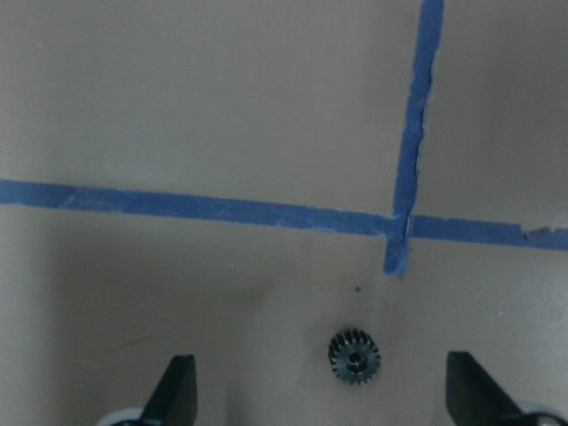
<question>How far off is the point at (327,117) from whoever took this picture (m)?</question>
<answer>It's 0.172 m away.</answer>
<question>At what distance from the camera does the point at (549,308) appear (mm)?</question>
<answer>The camera is 189 mm from the point at (549,308).</answer>
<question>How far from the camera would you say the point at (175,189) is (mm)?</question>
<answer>It's roughly 173 mm from the lens.</answer>
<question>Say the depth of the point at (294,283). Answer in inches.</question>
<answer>It's 7.1 in away.</answer>
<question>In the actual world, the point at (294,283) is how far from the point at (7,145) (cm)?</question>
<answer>roughly 13.1 cm</answer>
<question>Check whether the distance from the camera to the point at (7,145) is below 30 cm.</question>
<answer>Yes.</answer>
